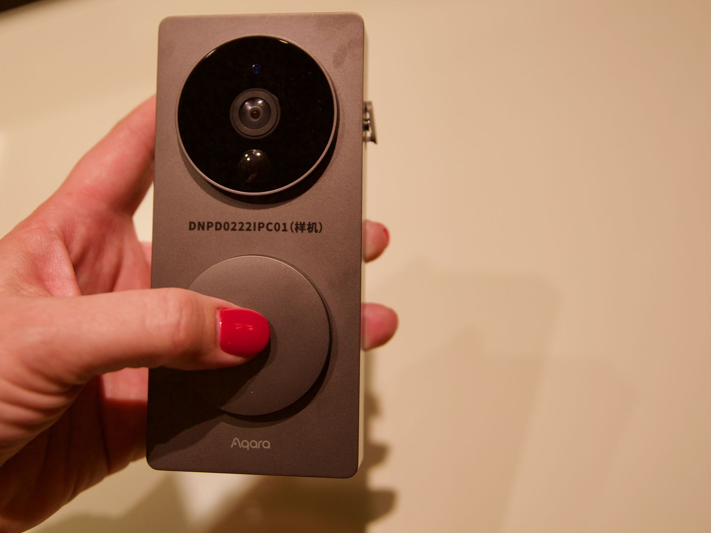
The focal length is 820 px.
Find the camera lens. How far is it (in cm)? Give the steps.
Location: (257, 116)
Edge pixels: (196, 168), (318, 64)
Span in pixels = √((318 - 196)² + (168 - 64)²) = 160 px
Actual span ≈ 5.0 cm
Depth = focal length · actual span / span in pixels = 820 · 5.0 / 160 = 25.6 cm
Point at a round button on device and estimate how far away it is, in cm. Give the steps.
Location: (286, 336)
Edge pixels: (262, 413), (270, 258)
Span in pixels = √((270 - 262)² + (413 - 258)²) = 155 px
Actual span ≈ 4.6 cm
Depth = focal length · actual span / span in pixels = 820 · 4.6 / 155 = 24.3 cm
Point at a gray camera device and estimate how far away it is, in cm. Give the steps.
Location: (264, 237)
Edge pixels: (264, 16), (264, 472)
Span in pixels = 472 - 16 = 456 px
Actual span ≈ 14.2 cm
Depth = focal length · actual span / span in pixels = 820 · 14.2 / 456 = 25.5 cm
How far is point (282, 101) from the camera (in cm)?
25.5
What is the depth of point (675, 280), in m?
0.32
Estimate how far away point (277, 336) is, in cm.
24.4
